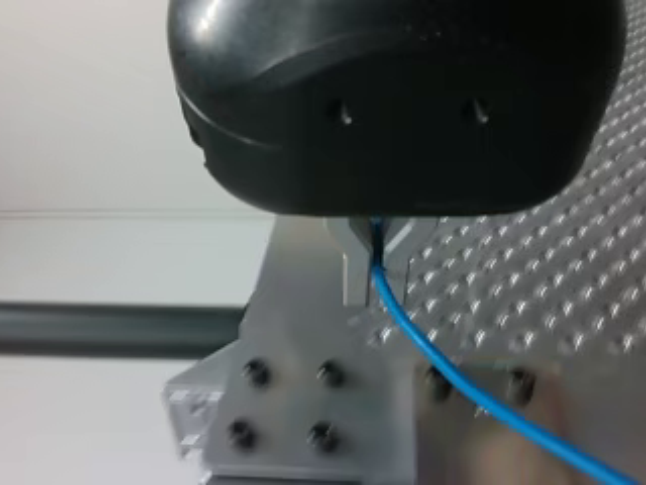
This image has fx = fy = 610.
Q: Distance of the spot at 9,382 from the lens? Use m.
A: 1.14 metres.
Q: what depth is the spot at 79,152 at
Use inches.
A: 60 inches.
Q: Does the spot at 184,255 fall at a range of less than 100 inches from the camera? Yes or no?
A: Yes.
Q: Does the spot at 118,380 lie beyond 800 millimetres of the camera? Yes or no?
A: Yes.
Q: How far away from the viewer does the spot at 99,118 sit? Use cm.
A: 146 centimetres.
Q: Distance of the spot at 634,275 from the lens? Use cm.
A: 29 centimetres.
